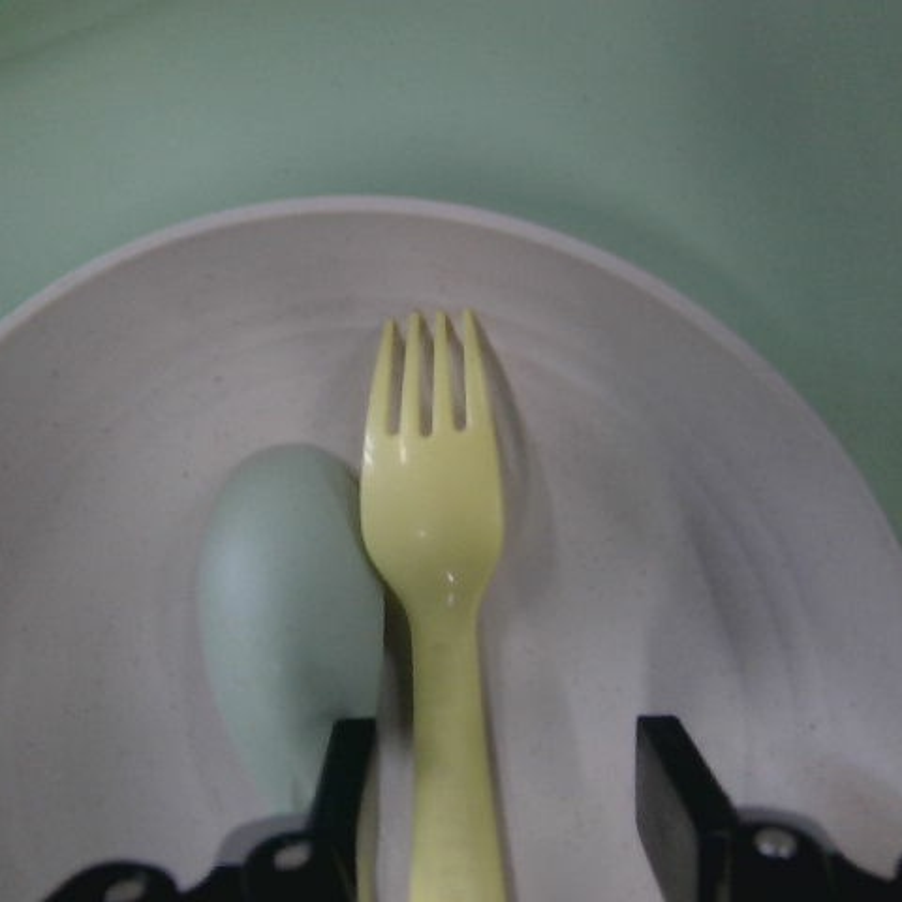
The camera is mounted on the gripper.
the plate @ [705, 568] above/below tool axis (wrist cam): 0.03 metres up
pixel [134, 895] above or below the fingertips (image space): below
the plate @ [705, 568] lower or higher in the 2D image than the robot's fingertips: higher
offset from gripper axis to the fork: 0.01 metres left and 0.05 metres up
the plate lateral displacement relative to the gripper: 0.04 metres right
